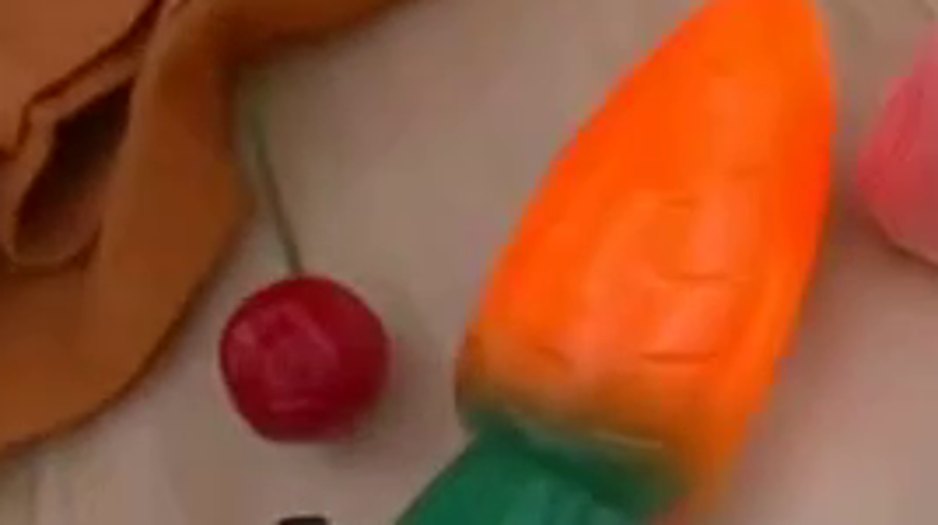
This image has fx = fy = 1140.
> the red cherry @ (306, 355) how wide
Just about 2.4 cm.
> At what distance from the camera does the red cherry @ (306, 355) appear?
About 16.3 cm.
